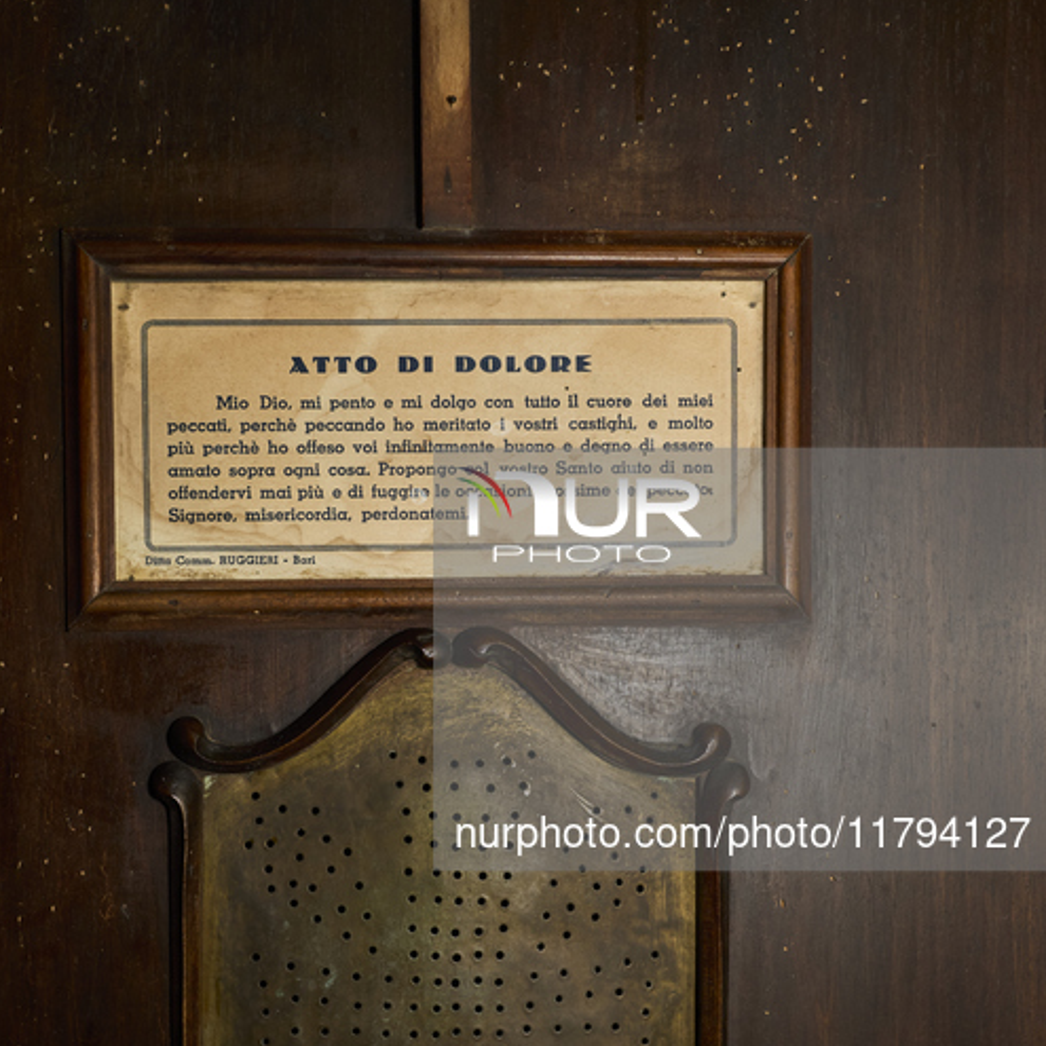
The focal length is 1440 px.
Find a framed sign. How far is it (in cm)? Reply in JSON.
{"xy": [438, 425], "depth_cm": 52.9}
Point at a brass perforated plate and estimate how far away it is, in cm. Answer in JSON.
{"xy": [434, 1042], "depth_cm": 53.7}
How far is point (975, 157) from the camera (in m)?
0.547
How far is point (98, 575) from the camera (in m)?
0.527
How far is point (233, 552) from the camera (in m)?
0.529
